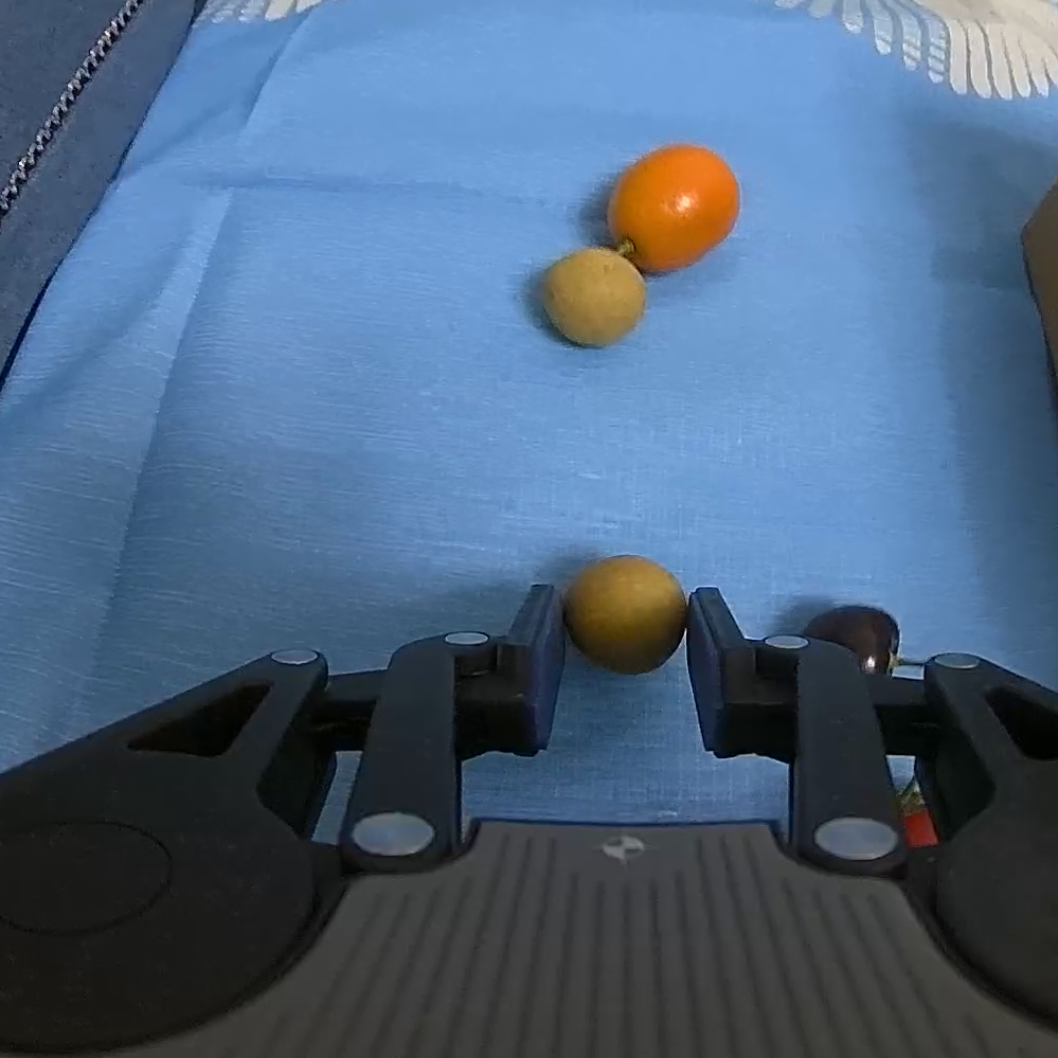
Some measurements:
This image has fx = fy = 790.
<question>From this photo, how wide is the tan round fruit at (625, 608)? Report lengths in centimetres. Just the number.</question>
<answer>2</answer>
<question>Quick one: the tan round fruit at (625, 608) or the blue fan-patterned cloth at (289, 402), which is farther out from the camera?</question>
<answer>blue fan-patterned cloth</answer>
